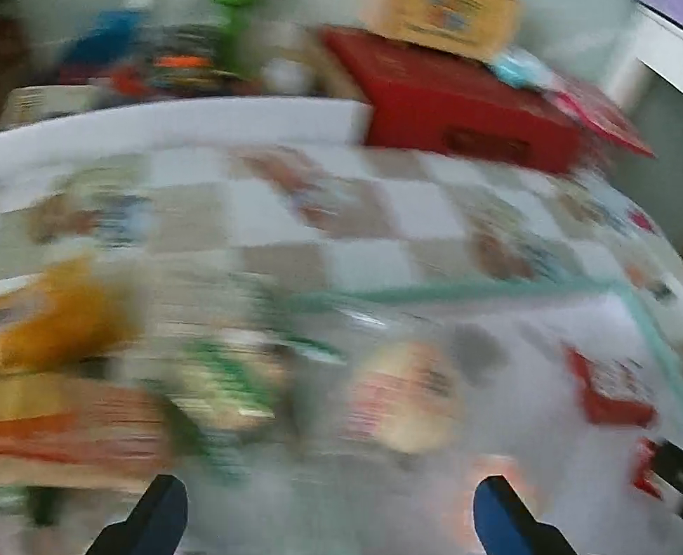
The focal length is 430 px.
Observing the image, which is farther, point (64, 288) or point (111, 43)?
point (111, 43)

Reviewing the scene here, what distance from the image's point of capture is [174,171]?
31.7 cm

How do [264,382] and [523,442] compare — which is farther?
[523,442]

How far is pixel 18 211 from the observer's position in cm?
26.0

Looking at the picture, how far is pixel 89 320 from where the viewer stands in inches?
7.70

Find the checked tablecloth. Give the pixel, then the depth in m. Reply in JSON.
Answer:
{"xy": [400, 207], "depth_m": 0.349}

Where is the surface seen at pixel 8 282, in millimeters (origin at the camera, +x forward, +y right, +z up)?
(225, -218, 9)

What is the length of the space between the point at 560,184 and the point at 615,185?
0.797 m

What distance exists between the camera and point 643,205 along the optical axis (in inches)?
44.64

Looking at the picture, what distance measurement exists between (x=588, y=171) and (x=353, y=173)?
52.6 cm

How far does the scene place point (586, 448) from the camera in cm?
23.4

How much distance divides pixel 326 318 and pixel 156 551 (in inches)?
6.34

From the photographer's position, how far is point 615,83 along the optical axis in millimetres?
677

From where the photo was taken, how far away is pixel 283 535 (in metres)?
0.173

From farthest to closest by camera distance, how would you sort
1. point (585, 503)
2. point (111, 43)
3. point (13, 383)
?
point (111, 43) > point (585, 503) > point (13, 383)

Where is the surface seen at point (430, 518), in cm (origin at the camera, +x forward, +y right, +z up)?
(18.8, 4.6, -11.8)

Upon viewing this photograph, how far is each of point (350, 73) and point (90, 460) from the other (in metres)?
0.509

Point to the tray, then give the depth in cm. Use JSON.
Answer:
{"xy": [470, 290], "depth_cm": 27.1}

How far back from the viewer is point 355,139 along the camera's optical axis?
1.395ft
